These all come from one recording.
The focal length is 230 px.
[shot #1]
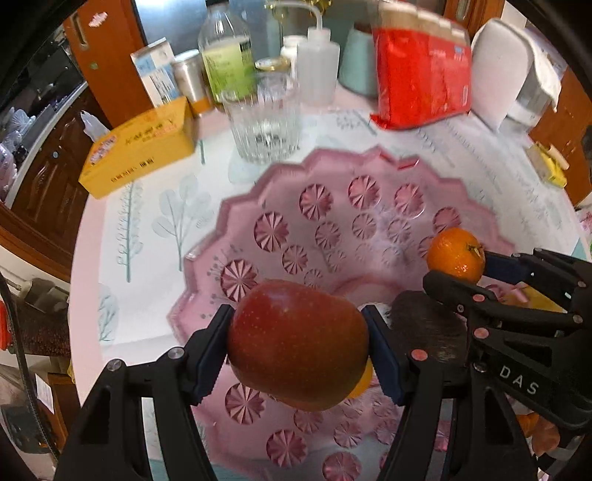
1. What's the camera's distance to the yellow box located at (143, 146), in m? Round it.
Approx. 0.22m
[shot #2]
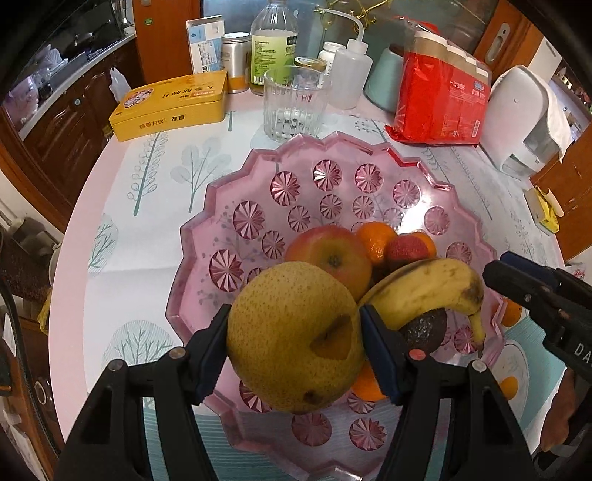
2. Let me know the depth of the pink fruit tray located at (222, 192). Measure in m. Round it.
Approx. 0.15m
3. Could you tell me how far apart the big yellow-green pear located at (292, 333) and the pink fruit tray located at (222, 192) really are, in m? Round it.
Approx. 0.11m
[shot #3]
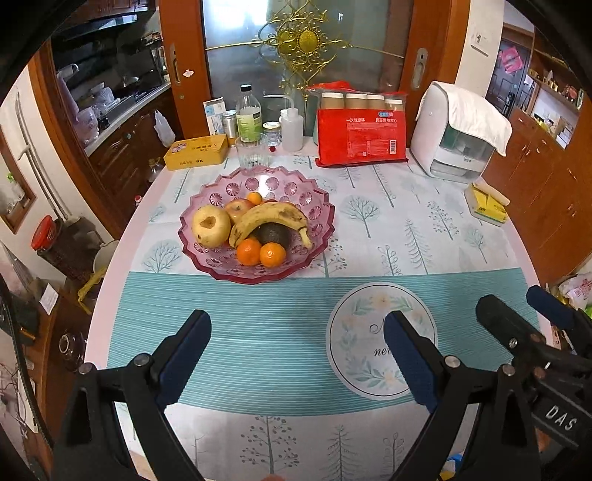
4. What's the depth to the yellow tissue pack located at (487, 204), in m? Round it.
Approx. 0.46m
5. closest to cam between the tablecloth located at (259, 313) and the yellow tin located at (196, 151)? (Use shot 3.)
The tablecloth
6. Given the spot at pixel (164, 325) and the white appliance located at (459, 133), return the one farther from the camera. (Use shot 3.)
The white appliance located at (459, 133)
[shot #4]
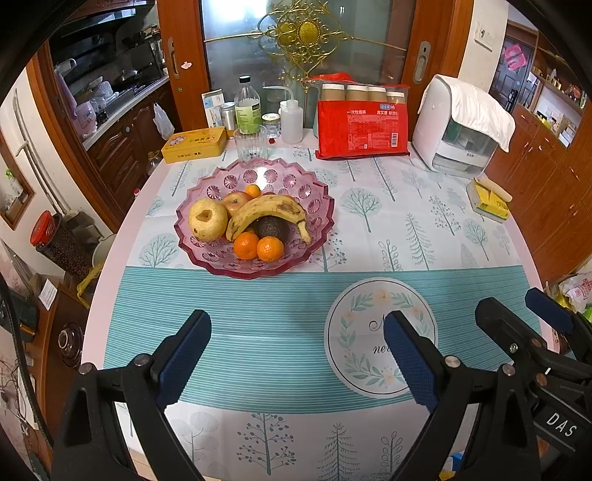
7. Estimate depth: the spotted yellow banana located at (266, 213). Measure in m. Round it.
Approx. 0.36m
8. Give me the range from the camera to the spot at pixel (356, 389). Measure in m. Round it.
Approx. 0.28m
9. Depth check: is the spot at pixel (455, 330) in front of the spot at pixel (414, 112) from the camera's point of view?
Yes
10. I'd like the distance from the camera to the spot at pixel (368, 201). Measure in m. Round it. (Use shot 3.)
Approx. 0.51m
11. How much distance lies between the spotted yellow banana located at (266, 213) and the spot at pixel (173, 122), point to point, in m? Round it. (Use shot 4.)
Approx. 1.90m
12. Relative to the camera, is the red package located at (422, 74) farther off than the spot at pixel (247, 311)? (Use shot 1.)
Yes
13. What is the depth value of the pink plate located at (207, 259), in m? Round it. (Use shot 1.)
Approx. 0.14m
